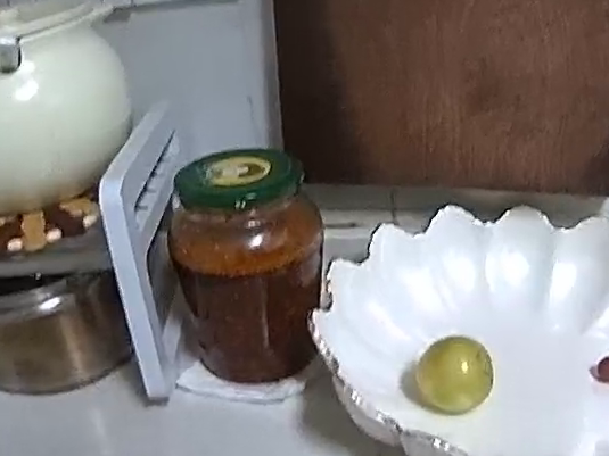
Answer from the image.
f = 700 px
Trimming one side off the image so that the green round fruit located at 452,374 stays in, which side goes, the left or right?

left

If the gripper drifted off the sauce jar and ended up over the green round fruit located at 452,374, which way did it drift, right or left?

right

